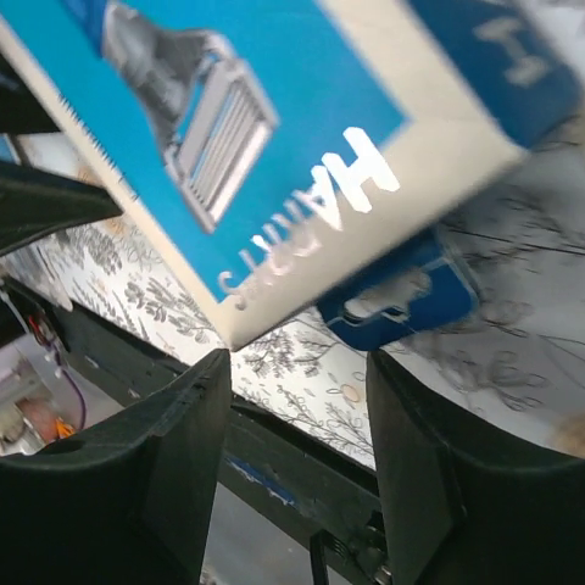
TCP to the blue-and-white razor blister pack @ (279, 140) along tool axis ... 0.6 cm
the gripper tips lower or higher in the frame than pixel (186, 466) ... higher
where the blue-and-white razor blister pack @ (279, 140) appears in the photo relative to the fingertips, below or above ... above
